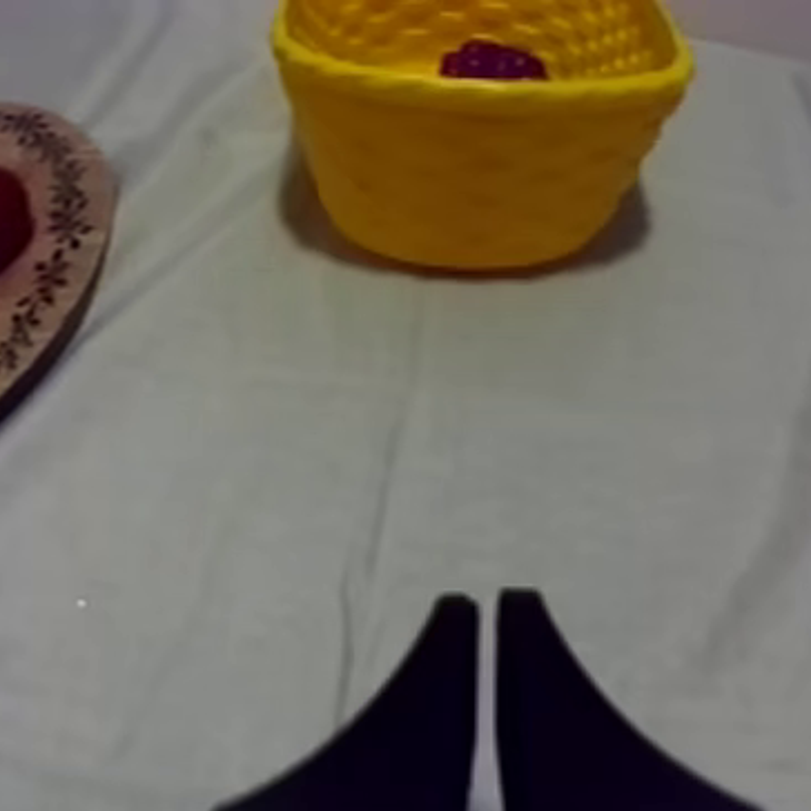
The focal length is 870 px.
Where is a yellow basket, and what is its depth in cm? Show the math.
Position in the image: (473, 170)
Endpoints: (299, 134), (656, 134)
Apparent size = 656 - 299 = 357 px
True size ≈ 14.8 cm
Depth = focal length × true size / apparent size = 870 × 14.8 / 357 = 36.1 cm
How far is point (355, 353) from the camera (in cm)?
34.8
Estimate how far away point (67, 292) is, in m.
0.34
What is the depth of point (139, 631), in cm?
25.8
